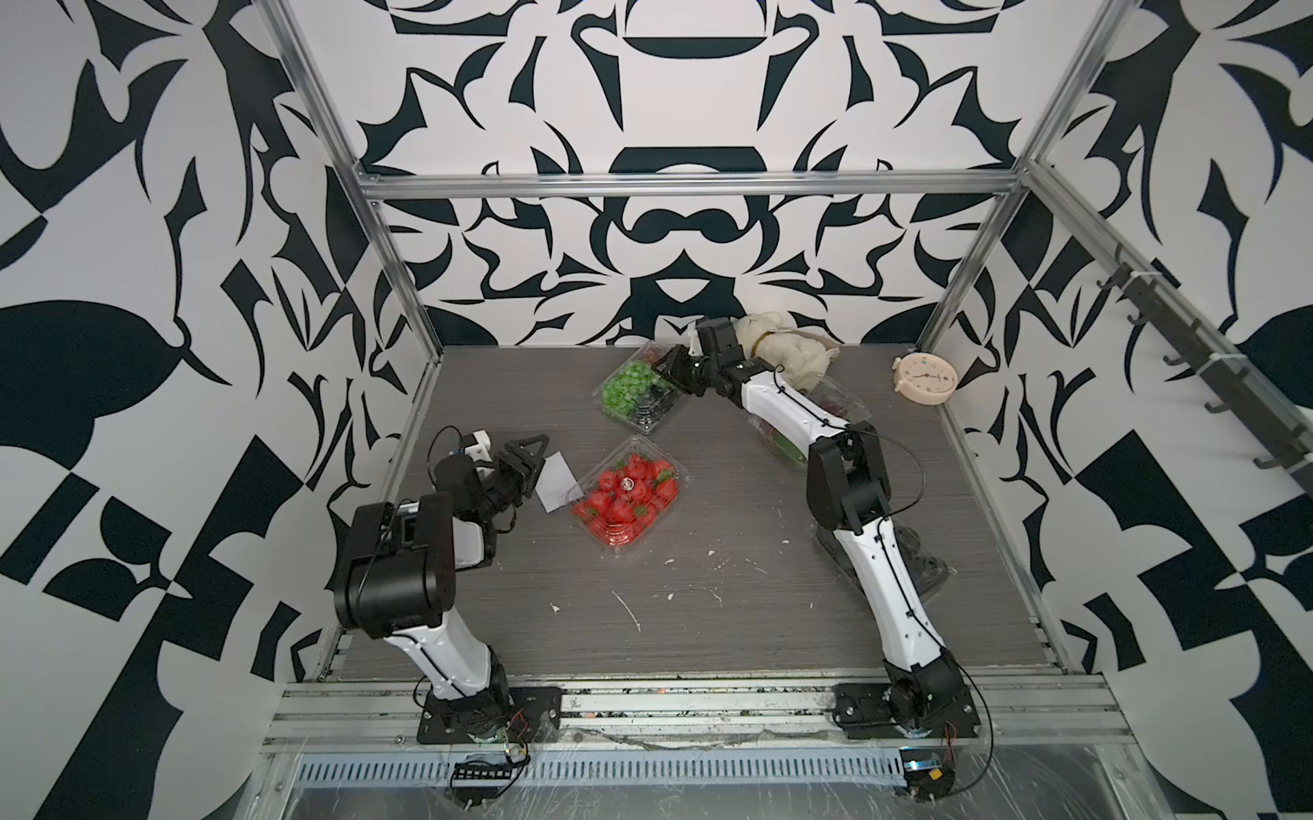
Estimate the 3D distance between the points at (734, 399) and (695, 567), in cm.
30.7
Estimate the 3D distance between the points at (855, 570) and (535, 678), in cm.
50.6
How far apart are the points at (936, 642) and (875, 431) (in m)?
0.281
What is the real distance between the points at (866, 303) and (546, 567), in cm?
88.8
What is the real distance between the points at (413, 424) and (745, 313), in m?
0.792
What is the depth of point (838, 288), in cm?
115.1
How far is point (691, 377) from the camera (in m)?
0.945
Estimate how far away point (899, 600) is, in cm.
66.6
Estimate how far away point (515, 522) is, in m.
0.847
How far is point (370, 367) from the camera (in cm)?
101.5
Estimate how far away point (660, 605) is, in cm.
85.8
